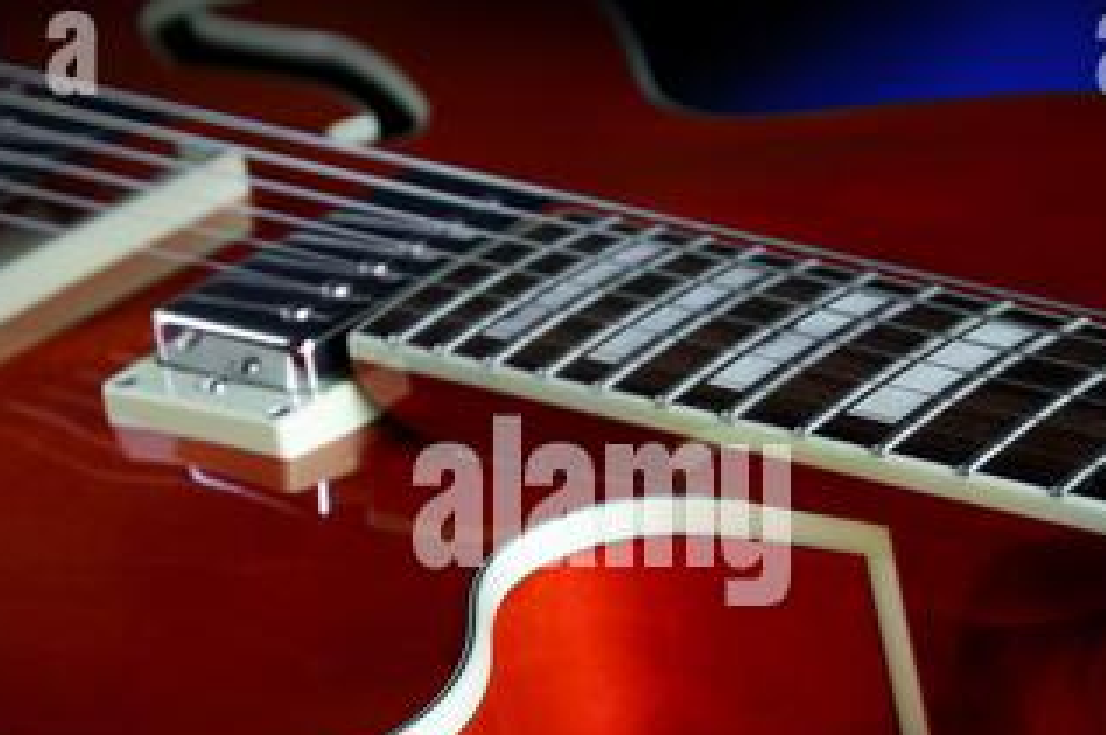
what length is the humbucker pickup @ (292, 327)
Give it in mm. A rough figure will do. Tell me briefly. Answer: Approximately 91 mm.
Quick check: how far is the humbucker pickup @ (292, 327) from the fret @ (1093, 414)? Give it in mm. A rough figure will do. Tell me briefly. Answer: About 176 mm.
